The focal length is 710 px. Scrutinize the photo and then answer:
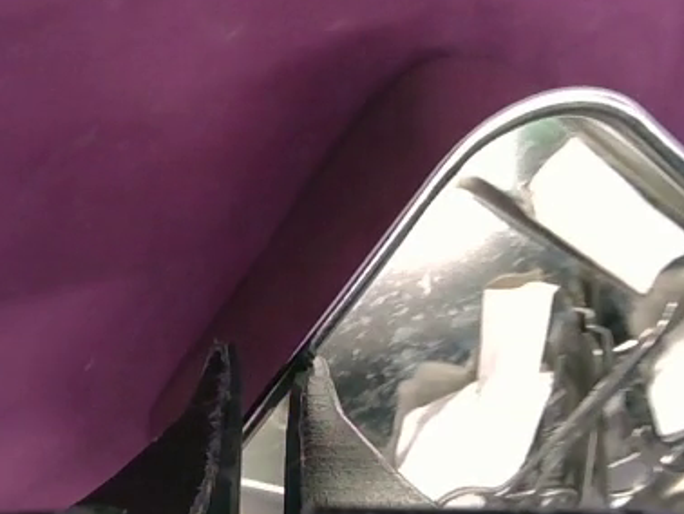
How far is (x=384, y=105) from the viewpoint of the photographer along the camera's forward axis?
0.163 m

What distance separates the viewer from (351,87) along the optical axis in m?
0.160

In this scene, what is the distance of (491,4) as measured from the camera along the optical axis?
6.56 inches

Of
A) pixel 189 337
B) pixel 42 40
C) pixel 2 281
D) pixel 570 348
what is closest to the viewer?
pixel 42 40

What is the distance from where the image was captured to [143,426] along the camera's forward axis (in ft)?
0.620

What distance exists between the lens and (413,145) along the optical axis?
5.43 inches

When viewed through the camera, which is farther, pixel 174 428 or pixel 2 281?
pixel 2 281

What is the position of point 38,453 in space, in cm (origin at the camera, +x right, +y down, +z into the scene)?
(-7.6, 4.9, 17.5)

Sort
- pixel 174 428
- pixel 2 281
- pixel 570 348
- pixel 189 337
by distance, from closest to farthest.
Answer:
pixel 174 428, pixel 2 281, pixel 189 337, pixel 570 348

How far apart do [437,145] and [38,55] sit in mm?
73

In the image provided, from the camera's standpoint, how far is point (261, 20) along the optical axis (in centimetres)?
13.9

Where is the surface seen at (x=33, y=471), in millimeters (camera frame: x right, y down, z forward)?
(-79, 55, 178)

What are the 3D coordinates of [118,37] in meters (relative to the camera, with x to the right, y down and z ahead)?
(-0.041, -0.040, 0.127)

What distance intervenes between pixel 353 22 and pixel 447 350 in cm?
11.0

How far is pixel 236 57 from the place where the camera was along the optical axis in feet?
0.463

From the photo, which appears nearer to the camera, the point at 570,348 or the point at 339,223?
the point at 339,223

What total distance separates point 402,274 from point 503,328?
4.3 centimetres

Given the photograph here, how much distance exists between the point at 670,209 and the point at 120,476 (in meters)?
0.190

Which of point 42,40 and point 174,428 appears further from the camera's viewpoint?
point 42,40

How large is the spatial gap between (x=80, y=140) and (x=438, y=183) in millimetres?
69

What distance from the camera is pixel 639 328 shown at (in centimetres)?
24.7

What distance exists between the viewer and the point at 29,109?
0.414 feet

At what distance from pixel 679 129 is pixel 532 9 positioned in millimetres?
95
